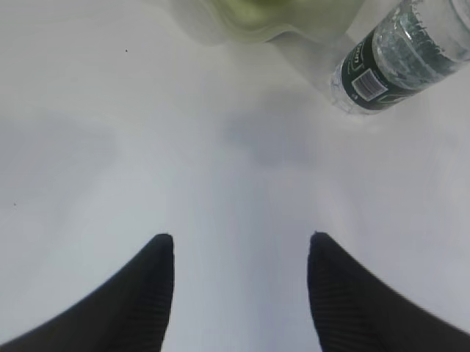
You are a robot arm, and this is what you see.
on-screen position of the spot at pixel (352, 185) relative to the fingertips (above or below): above
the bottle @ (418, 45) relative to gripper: right: 110 millimetres, up: 60 millimetres, forward: 136 millimetres
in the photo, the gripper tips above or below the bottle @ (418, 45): below
